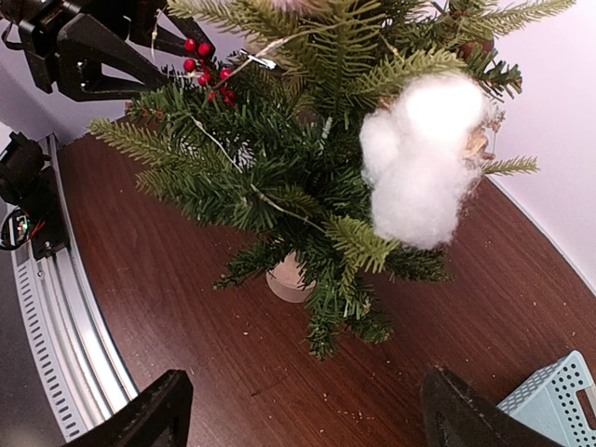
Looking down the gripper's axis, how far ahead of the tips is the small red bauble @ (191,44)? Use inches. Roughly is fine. approx. 5 in
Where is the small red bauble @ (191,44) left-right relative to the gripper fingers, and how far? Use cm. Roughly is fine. 7 cm left
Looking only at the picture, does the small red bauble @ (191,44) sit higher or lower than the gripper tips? higher
